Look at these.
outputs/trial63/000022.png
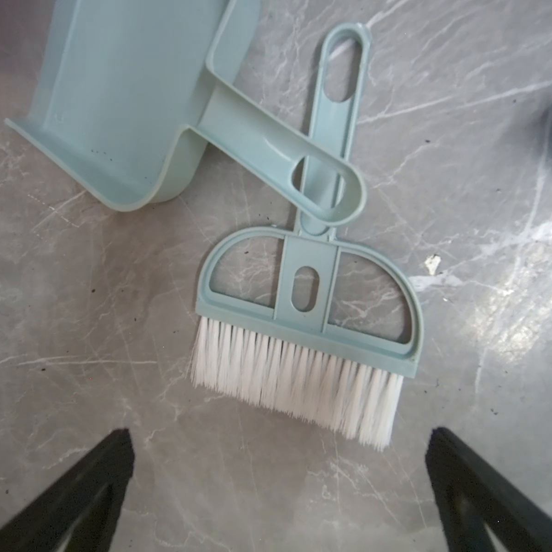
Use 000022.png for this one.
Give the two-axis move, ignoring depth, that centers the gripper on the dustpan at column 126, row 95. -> Slide 7.7cm left and 9.1cm up.
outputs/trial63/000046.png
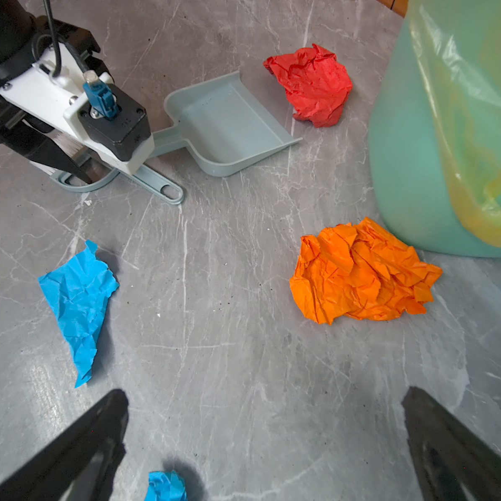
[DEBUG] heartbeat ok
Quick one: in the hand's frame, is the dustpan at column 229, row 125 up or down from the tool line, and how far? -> It's 5.2cm up.
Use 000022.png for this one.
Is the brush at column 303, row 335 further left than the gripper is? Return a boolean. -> False
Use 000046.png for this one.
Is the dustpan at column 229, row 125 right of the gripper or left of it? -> Should be left.
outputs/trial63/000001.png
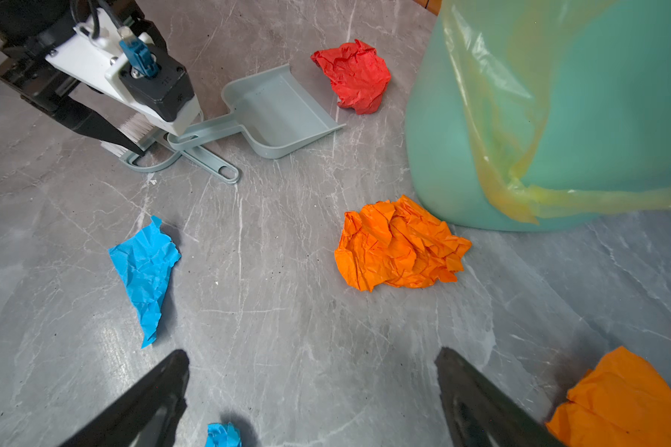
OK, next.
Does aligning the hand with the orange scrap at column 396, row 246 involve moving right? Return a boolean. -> True
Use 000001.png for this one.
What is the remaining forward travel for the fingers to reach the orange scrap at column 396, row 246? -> About 14.2cm.
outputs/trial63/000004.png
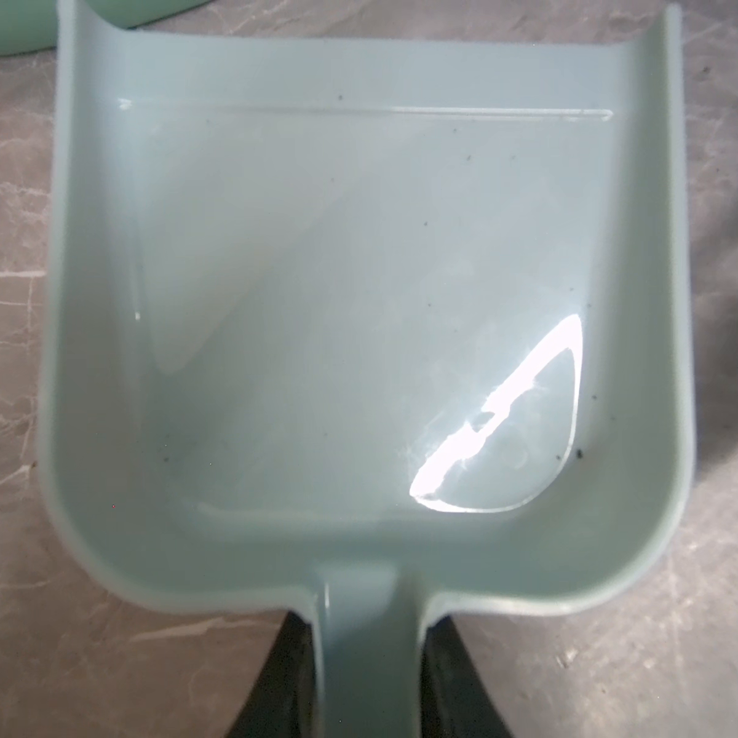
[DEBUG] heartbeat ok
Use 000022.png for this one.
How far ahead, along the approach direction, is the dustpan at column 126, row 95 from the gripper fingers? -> Something like 11.8cm.
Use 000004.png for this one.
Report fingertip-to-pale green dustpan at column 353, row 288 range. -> 6.8cm, roughly.
